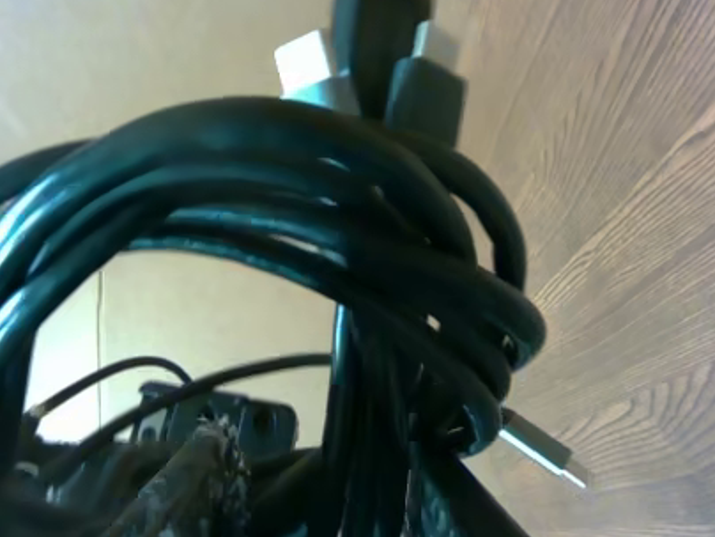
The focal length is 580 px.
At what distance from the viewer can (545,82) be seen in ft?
2.123

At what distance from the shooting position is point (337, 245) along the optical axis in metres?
0.092

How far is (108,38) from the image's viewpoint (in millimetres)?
699

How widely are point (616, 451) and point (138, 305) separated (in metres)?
0.837

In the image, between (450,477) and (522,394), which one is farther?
(522,394)

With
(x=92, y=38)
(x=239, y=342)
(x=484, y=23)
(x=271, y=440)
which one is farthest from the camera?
(x=239, y=342)

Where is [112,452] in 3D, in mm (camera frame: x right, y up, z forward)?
(-77, -58, 179)

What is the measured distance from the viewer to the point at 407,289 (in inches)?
3.71

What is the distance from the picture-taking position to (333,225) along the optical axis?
92mm

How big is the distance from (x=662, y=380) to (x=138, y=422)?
1.647 ft

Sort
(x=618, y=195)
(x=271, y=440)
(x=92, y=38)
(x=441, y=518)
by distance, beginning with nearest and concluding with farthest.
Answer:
(x=441, y=518) → (x=271, y=440) → (x=618, y=195) → (x=92, y=38)

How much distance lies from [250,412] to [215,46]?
65.4cm

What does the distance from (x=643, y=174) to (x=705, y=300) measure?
0.122 m

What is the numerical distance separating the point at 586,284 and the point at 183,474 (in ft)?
2.079

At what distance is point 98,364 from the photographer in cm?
102.8

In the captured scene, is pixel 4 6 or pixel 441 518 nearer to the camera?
pixel 441 518

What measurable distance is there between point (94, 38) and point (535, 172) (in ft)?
1.882

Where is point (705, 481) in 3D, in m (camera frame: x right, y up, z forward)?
(0.307, -0.187, 0.526)

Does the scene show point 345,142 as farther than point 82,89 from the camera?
No

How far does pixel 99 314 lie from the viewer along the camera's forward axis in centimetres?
107.0

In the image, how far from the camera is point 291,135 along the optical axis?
0.288 feet

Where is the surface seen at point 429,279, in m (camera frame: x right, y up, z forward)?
(0.011, -0.002, 0.094)

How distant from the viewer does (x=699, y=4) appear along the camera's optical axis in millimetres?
430
